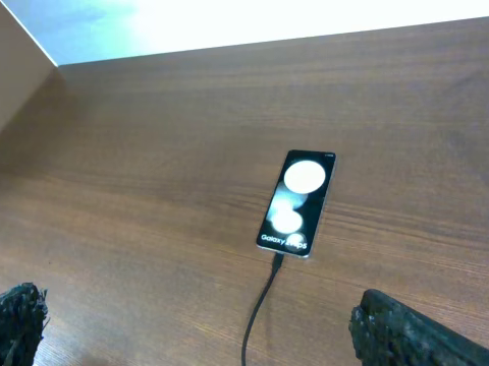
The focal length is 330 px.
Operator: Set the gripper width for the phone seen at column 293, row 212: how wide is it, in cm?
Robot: Close to 6.8 cm.
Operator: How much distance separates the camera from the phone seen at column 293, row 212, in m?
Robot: Approximately 0.444 m.
